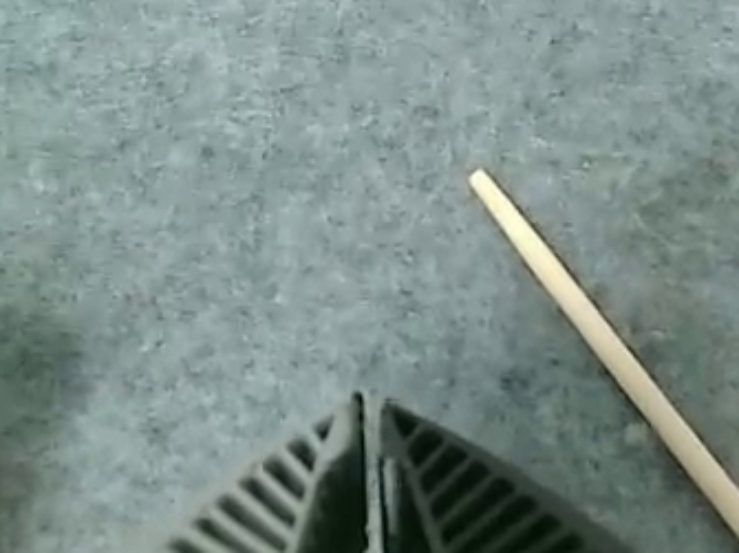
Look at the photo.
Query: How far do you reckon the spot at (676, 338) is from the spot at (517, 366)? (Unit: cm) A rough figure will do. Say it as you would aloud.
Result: Three centimetres
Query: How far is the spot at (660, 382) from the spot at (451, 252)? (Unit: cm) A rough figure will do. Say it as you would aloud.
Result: Five centimetres
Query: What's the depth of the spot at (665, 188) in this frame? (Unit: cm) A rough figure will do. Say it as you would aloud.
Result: Twenty centimetres
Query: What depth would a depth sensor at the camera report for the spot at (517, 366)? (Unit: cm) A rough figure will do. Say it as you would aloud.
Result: Nineteen centimetres
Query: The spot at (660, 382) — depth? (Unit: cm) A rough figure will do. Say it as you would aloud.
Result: Nineteen centimetres
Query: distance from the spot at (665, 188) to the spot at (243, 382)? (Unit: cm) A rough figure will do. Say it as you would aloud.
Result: Nine centimetres
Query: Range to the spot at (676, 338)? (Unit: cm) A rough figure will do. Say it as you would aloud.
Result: Nineteen centimetres
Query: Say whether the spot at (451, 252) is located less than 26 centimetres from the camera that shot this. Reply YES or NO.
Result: YES
